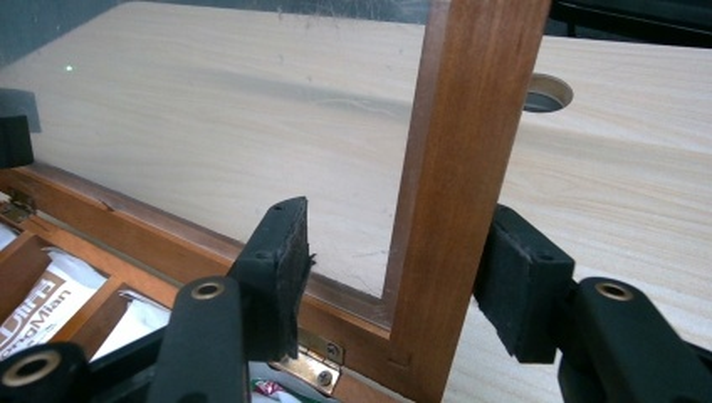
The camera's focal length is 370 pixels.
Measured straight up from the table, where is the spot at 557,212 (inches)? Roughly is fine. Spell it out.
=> zero inches
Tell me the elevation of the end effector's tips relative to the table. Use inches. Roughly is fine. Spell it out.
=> three inches
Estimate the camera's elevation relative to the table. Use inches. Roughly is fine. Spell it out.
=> seven inches
